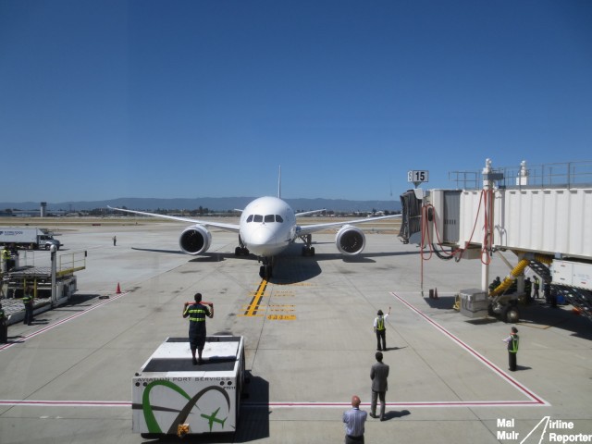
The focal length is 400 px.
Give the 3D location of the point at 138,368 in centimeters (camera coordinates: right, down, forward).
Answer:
(-408, 379, 1041)

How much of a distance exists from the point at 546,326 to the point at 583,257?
12.7ft

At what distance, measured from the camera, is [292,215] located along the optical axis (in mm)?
27609

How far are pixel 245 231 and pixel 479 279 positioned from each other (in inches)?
559

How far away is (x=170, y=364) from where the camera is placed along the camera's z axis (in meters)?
7.99

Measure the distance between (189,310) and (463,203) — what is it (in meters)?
12.8

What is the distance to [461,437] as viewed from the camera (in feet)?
24.0

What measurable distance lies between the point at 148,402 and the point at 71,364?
4.91 m

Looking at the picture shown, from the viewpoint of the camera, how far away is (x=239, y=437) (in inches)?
289

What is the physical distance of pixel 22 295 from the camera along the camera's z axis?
18141 mm

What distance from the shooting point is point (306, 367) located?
10492mm

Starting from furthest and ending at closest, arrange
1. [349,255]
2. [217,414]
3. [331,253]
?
1. [331,253]
2. [349,255]
3. [217,414]

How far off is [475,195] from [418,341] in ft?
22.1

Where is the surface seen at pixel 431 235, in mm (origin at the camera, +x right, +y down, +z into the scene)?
(5871, 581, 17438)

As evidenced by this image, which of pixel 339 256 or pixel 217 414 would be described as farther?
pixel 339 256

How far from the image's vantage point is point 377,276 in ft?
81.4

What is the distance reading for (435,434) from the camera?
7.38 m

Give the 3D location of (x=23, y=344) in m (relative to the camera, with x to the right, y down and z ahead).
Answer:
(-8.23, 3.70, 12.16)

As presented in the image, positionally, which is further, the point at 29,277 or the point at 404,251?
the point at 404,251

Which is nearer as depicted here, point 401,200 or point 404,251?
point 401,200

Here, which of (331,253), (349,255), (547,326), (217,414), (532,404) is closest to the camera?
(217,414)

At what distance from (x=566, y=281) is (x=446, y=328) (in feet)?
13.1

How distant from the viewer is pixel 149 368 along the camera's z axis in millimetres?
7695
